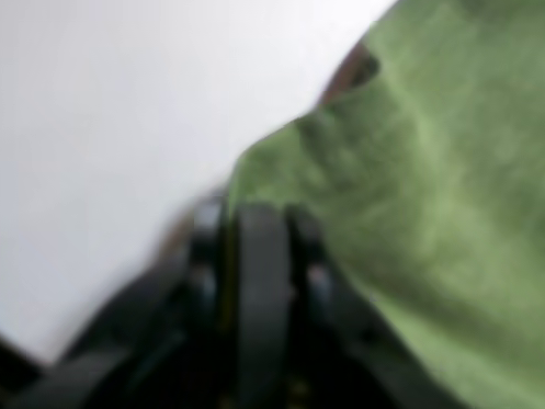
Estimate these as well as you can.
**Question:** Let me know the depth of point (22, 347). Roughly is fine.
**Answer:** I'd say 0.13 m.

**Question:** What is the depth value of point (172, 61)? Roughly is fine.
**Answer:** 0.14 m from the camera.

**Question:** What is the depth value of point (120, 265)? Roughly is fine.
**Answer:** It's roughly 0.13 m from the lens.

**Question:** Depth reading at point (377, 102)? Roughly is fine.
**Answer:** About 0.14 m from the camera.

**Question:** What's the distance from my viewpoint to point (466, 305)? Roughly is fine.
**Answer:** The camera is 0.14 m from point (466, 305).

